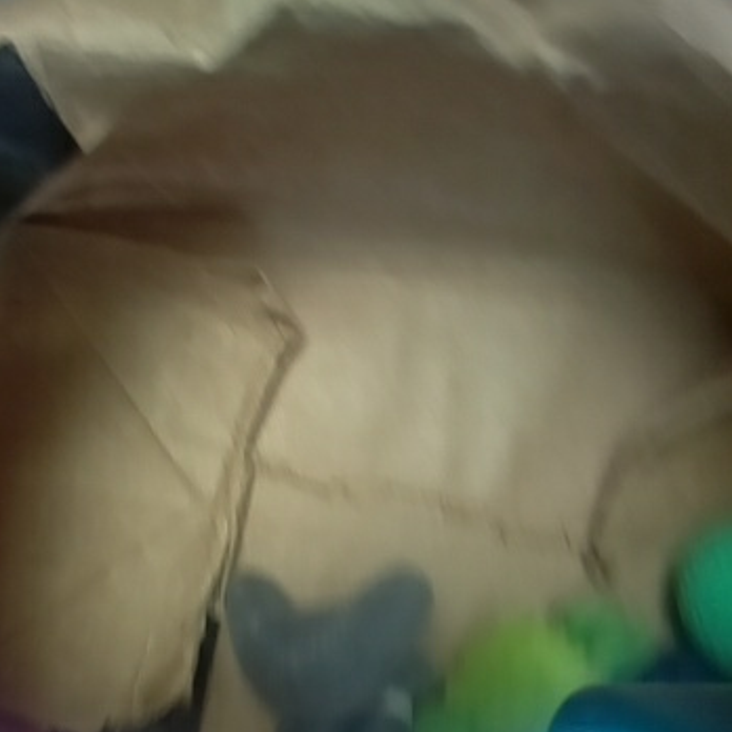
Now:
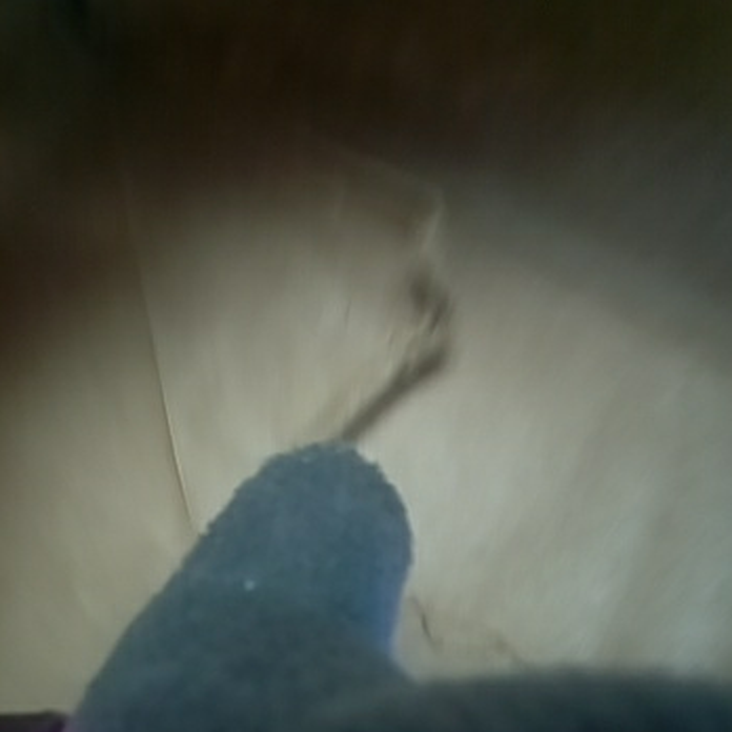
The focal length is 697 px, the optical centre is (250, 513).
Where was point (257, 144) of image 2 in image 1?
[137, 246]
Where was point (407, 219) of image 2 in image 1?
[247, 263]
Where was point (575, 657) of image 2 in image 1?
[432, 477]
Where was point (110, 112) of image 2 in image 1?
[33, 255]
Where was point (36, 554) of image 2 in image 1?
[114, 544]
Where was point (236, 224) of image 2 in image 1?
[146, 302]
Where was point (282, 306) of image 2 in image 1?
[195, 343]
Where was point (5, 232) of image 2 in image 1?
[2, 359]
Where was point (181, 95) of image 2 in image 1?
[75, 229]
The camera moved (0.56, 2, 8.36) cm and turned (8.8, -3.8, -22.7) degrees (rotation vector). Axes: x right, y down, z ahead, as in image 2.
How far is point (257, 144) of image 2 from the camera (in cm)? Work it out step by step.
Match in image 1: (137, 246)
Lens distortion: too large to triangulate
Estimated depth ≈ 13.3 cm
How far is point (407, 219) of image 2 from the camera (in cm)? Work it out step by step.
Match in image 1: (247, 263)
Lens distortion: small
Corrected for the turn = (247, 263) rotated by (-8.8, 3.8, 22.7) degrees = (364, 401)
Shift in y = 401 - 219 = 182 px
Pixels from centre = 401 - 513 = -112 px
Depth = (focal length · move down - pixels from centre · move ahead) / shift = (697 · 2 - (-112) · 8.36) / 182 = (1394 - (-936.32)) / 182 = 2330.32 / 182 = 12.8 cm
